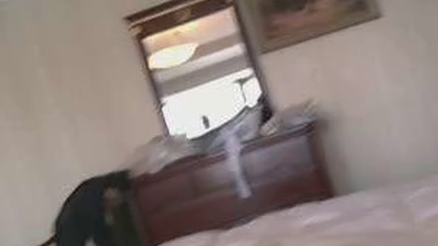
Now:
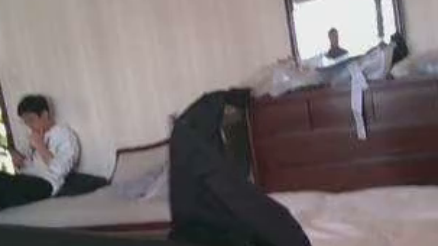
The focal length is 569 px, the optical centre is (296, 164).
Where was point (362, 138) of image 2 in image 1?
[246, 196]
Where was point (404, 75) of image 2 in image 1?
[273, 132]
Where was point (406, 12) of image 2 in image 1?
[266, 76]
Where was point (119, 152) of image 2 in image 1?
out of view
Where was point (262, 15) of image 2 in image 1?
[130, 101]
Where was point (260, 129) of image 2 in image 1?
[146, 207]
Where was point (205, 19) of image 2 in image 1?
[74, 113]
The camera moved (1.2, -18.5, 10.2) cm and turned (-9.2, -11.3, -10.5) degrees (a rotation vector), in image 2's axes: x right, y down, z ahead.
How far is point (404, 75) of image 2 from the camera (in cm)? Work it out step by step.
In image 1: (273, 132)
Lens distortion: small
With the camera's turn undone = (273, 132) rotated by (9.2, 11.3, 10.5) degrees = (401, 45)
Disparity in y = 45 - 75 = -30 px
Pixels from centre = 45 - 164 = -119 px
Depth = (focal length * move down - pixels from centre * move ahead) / disparity = (569 * (-18.5) - (-119) * 10.2) / (-30) = (-10526.5 - (-1213.8)) / (-30) = -9312.7 / (-30) = 310.4 cm
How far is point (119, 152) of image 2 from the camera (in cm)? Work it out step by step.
In image 1: out of view, so can't triangulate
Estimated depth ≈ 407.0 cm
